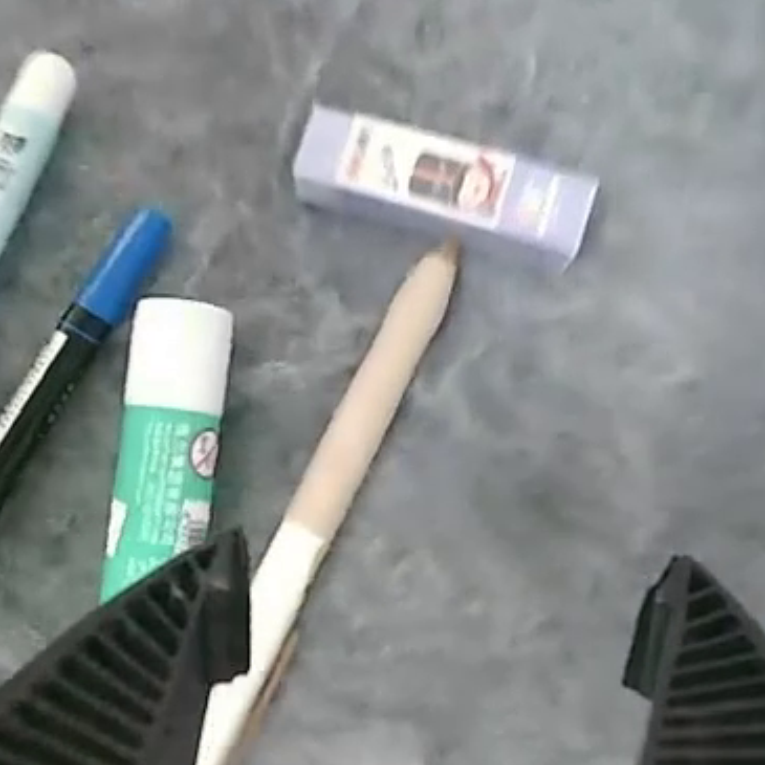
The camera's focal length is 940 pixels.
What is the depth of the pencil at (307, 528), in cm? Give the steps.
True size ≈ 1.1 cm
Opposite edges: (283, 518), (331, 539)
Size in the image = √((331 − 283)² + (539 − 518)²) = 52 px
Depth = focal length × true size ÷ size in the image = 940 × 1.1 ÷ 52 = 19.9 cm
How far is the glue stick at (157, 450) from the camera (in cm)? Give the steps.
True size ≈ 1.9 cm
Opposite edges: (118, 446), (216, 458)
Size in the image = √((216 − 118)² + (458 − 446)²) = 99 px
Depth = focal length × true size ÷ size in the image = 940 × 1.9 ÷ 99 = 18.0 cm
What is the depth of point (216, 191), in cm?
21.2
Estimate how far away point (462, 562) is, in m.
0.192
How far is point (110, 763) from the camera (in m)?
0.090
